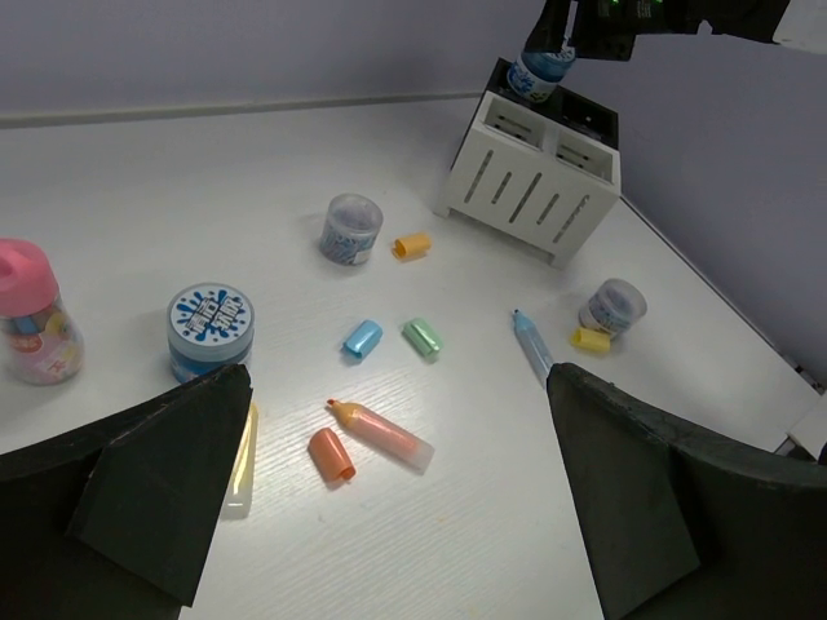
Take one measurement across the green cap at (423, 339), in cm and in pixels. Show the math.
Real size ≈ 4.2 cm
Opposite edges: (409, 322), (436, 353)
Size in the image = √((436 − 409)² + (353 − 322)²) = 41 px
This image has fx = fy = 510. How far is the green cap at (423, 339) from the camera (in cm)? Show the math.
Depth = focal length × real size ÷ size in the image = 510 × 4.2 ÷ 41 = 52.2 cm
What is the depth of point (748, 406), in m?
0.62
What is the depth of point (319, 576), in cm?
36.0
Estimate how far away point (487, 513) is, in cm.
43.0
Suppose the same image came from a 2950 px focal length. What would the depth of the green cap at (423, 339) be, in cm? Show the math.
Depth = focal length × real size ÷ size in the image = 2950 × 4.2 ÷ 41 = 302.2 cm
